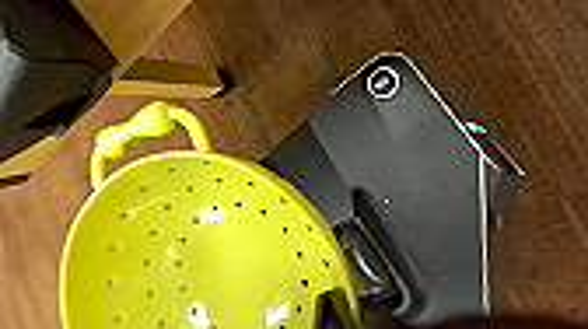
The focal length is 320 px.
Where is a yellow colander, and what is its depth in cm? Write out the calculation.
Pixel: (201, 253)
Edge pixels: (78, 215), (320, 215)
Span in pixels = 320 - 78 = 242 px
Physical span: about 11.2 cm
Distance = focal length * physical span / span in pixels = 320 * 11.2 / 242 = 14.8 cm
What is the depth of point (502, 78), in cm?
70.4
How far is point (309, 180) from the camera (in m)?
0.719
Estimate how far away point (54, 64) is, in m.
0.226
